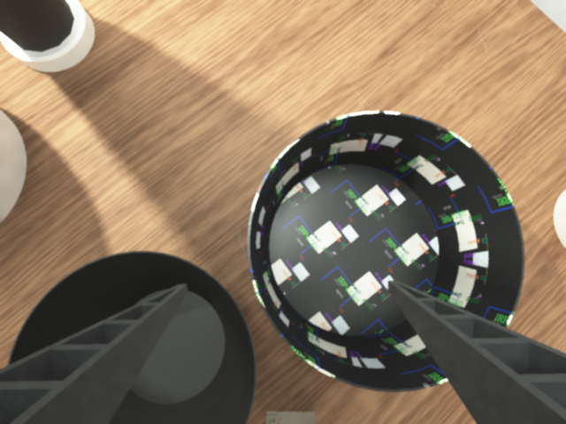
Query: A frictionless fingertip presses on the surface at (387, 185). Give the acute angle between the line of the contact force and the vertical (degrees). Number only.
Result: 0
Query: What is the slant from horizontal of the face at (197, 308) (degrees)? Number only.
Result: 0
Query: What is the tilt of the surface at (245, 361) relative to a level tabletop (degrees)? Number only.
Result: 67
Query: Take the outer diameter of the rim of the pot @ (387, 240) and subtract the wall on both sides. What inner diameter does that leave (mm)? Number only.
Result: 200
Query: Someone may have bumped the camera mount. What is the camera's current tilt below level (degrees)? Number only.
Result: 81
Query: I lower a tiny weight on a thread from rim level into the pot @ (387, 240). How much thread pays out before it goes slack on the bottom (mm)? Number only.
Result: 88
